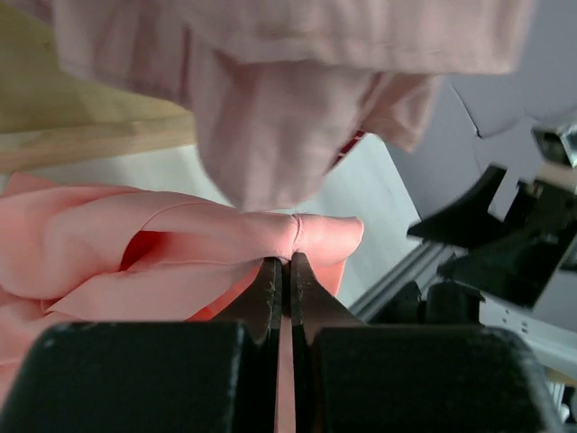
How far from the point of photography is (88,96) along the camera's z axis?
0.41 metres

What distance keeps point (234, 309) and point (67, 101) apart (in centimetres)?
41.4

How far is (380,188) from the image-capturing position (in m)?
0.73

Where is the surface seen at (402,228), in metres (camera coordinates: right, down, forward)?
(0.235, 0.020, 0.745)

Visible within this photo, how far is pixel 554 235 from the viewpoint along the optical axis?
0.961 ft

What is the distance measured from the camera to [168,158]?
44.7cm

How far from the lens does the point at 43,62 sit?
0.38 meters

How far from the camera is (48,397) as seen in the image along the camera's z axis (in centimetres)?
3.0

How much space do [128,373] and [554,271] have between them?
1.158 feet

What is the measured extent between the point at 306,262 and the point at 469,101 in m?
0.73

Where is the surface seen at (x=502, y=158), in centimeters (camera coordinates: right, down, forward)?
(43.0, -12.4, 71.2)

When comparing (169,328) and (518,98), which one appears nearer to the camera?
(169,328)

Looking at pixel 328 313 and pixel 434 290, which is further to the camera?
pixel 434 290

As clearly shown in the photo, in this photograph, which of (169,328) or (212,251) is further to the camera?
(212,251)

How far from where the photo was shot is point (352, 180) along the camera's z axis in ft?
2.23

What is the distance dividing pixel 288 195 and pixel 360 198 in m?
0.57

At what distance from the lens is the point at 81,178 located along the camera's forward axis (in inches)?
14.81
